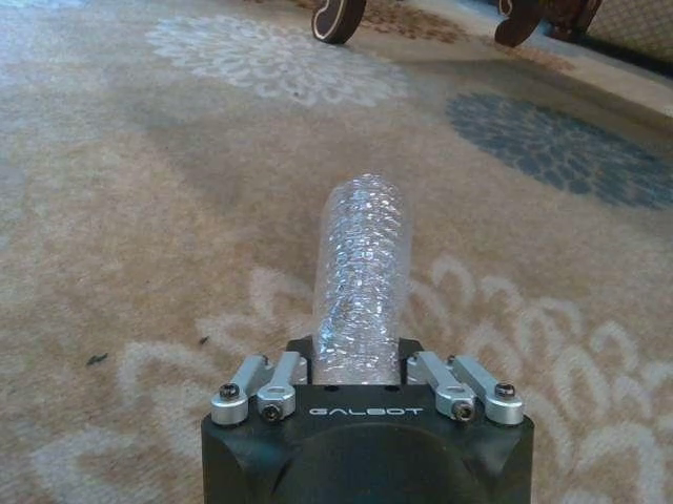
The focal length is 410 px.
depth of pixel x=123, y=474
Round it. I'd estimate 18 cm.
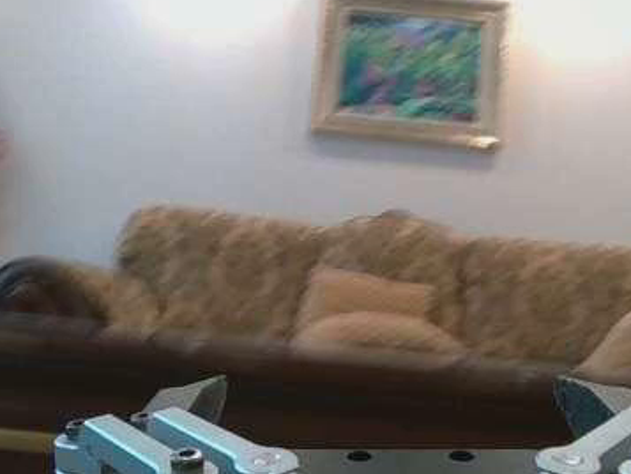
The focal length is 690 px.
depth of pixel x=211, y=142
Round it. I'd estimate 293 cm.
